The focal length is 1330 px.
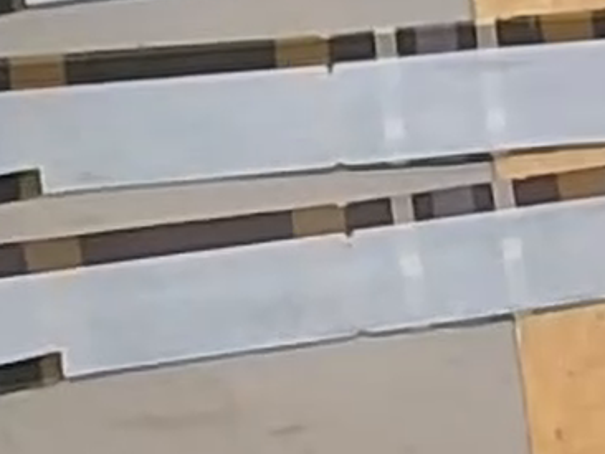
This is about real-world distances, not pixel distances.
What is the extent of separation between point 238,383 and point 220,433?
0.52 inches

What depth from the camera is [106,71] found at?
0.34 meters

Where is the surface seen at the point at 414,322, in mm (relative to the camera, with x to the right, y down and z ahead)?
(29, 24, 337)

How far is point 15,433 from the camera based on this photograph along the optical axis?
1.076 feet

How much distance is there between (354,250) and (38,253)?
7.9 cm

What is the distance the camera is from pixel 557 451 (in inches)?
13.24

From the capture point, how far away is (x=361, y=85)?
1.119ft

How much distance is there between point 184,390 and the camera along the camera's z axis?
333 millimetres

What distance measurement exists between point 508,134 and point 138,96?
0.313ft

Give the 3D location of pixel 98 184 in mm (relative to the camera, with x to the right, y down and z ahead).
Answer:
(-52, -11, 337)

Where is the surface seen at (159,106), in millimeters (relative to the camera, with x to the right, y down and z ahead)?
(-36, -31, 339)

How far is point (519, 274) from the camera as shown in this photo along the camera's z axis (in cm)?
33.9

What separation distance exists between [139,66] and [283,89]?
37mm

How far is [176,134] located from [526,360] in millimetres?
107

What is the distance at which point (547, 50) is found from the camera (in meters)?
0.34

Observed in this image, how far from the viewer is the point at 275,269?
33.8cm

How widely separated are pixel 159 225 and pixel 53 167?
30 millimetres

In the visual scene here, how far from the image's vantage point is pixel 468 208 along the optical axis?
13.44 inches
